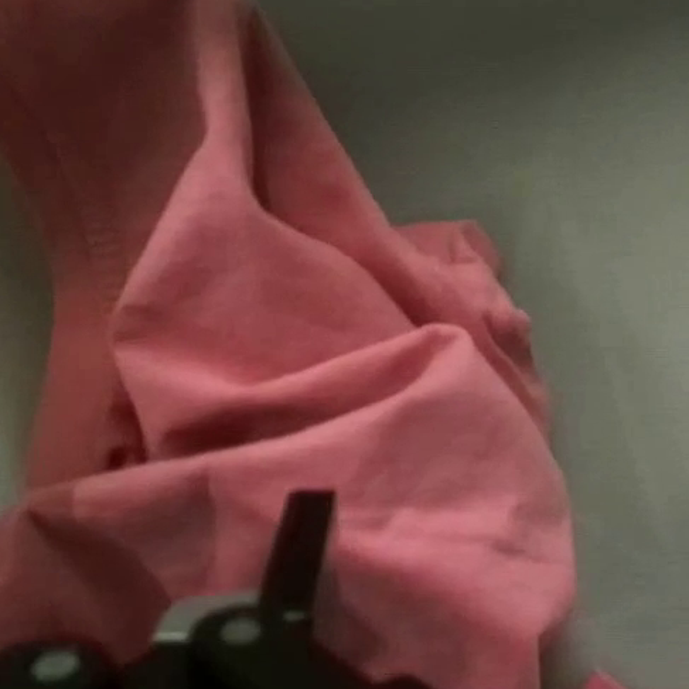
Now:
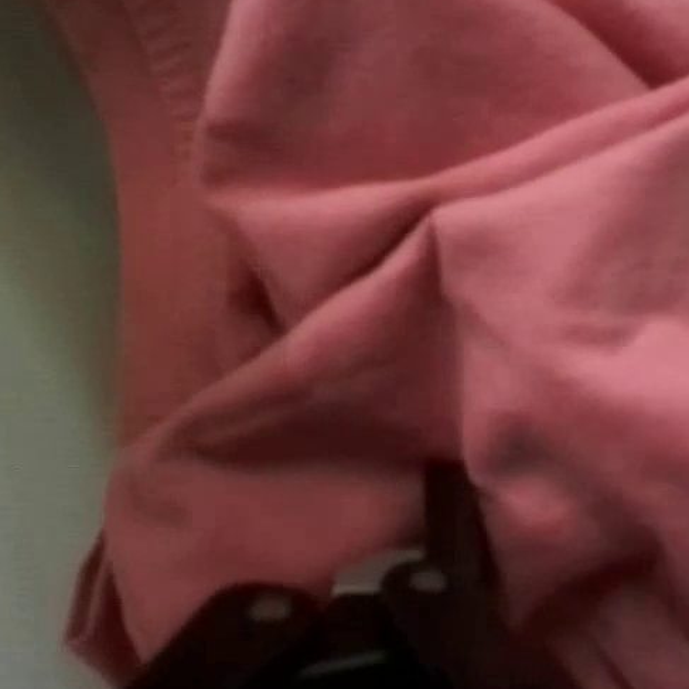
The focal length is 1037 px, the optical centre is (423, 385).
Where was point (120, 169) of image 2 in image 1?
[68, 315]
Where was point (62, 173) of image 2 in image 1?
[23, 306]
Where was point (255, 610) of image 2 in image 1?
on the gripper
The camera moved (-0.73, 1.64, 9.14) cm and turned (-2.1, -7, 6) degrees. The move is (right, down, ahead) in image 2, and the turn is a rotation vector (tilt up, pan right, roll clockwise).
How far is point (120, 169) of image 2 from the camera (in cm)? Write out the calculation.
Match in image 1: (68, 315)
Lens distortion: small
Without the rotation = (68, 315) rotated by (2.1, 7, -6) degrees = (197, 310)
Parallax in y = 310 - 169 = 141 px
Pixels from centre = 310 - 385 = -75 px
Depth = (focal length * move down - pixels from centre * move ahead) / parallax = (1037 * 1.64 - (-75) * 9.14) / 141 = (1700.68 - (-685.5)) / 141 = 2386.18 / 141 = 16.9 cm
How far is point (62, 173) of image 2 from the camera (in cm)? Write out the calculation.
Match in image 1: (23, 306)
Lens distortion: small
Without the rotation = (23, 306) rotated by (2.1, 7, -6) degrees = (154, 306)
Parallax in y = 306 - 173 = 133 px
Pixels from centre = 306 - 385 = -79 px
Depth = (focal length * move down - pixels from centre * move ahead) / parallax = (1037 * 1.64 - (-79) * 9.14) / 133 = (1700.68 - (-722.06)) / 133 = 2422.74 / 133 = 18.2 cm
